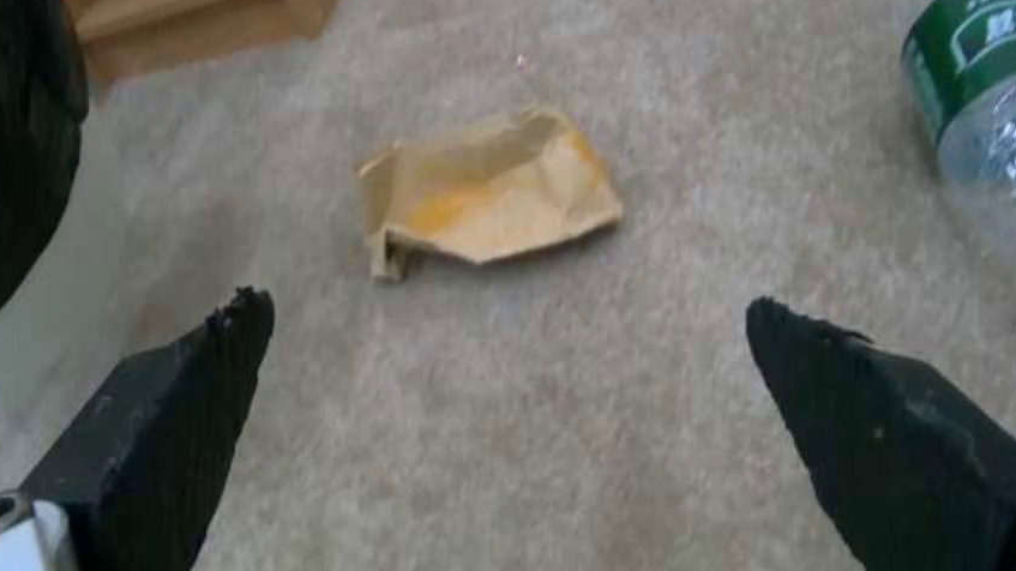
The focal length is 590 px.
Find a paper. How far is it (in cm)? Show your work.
Pixel: (486, 194)
Edge pixels: (364, 224), (603, 161)
Size in pixels = sqrt((603 - 364)^2 + (224 - 161)^2) = 247 px
True size ≈ 16.2 cm
Distance = focal length * true size / size in pixels = 590 * 16.2 / 247 = 38.7 cm
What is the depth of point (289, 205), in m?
0.53
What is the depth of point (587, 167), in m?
0.36
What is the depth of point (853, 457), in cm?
9.3
